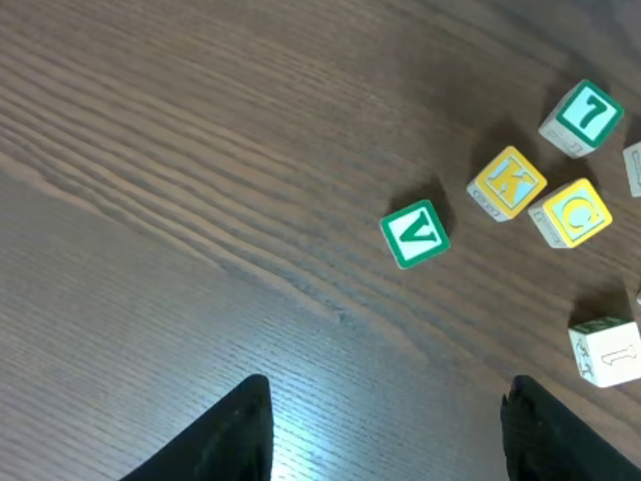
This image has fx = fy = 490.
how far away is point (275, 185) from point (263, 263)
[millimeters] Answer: 48
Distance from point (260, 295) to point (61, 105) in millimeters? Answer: 173
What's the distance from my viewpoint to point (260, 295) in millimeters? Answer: 305
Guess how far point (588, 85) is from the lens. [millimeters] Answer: 256
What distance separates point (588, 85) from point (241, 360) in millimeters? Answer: 258
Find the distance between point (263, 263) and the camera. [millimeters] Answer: 306
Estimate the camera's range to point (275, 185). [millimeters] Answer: 306
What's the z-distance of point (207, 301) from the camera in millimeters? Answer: 309
